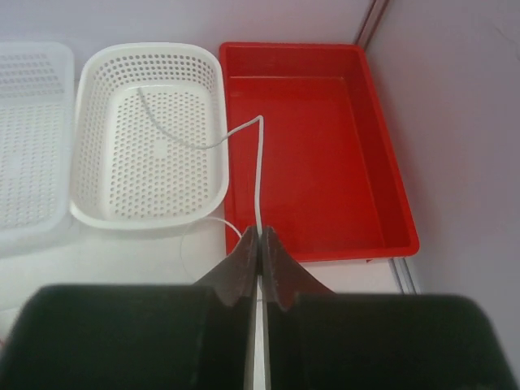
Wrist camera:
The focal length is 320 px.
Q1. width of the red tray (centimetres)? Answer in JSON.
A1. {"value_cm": 23.1}

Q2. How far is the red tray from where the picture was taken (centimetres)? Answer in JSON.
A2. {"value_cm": 58.0}

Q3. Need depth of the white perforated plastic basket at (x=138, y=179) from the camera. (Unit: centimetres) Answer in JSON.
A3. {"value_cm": 56.1}

